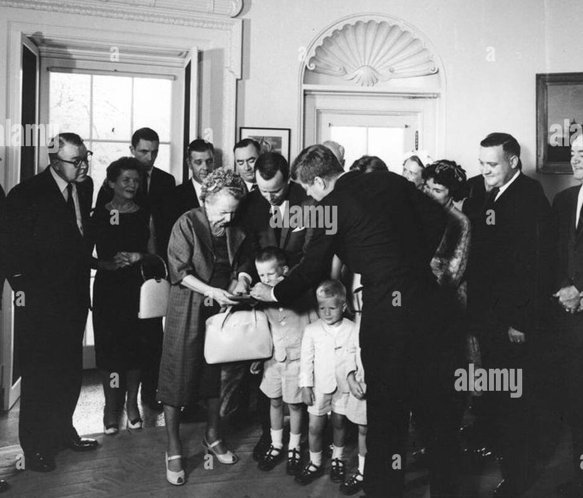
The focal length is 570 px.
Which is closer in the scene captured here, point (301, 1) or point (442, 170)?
point (442, 170)

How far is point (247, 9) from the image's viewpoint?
14.2ft

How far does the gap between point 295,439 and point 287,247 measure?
105cm

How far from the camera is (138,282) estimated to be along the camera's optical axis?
3.50 m

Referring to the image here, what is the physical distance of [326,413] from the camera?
9.56 feet

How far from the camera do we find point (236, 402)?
316 centimetres

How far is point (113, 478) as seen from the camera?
2.97 meters

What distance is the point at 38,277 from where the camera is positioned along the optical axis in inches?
123

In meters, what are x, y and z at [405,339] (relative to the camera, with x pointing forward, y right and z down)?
(2.33, 0.47, 0.37)

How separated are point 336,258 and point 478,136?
2140 mm

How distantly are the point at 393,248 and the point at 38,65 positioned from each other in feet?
10.6

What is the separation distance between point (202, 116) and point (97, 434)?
7.77 ft

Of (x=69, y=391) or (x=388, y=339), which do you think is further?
(x=69, y=391)

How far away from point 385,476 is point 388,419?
0.25 metres

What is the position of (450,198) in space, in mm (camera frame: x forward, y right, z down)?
(3044, 861, -273)

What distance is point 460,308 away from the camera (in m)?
3.09

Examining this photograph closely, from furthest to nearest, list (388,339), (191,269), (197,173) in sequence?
(197,173) → (191,269) → (388,339)

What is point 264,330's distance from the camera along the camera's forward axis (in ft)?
9.54

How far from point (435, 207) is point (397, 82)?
8.16 feet

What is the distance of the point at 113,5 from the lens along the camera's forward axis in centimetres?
409

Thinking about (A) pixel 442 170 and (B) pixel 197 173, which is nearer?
(A) pixel 442 170

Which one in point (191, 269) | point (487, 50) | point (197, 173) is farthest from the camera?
point (487, 50)

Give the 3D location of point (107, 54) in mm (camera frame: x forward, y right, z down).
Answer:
(4224, -1364, -1440)
